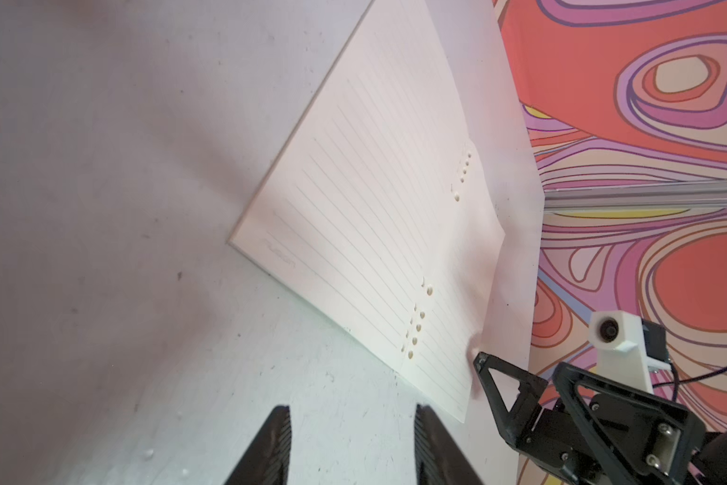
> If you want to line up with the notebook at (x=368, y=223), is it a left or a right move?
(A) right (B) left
(A)
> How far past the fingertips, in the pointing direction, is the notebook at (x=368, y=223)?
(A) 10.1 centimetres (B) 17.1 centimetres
(A)
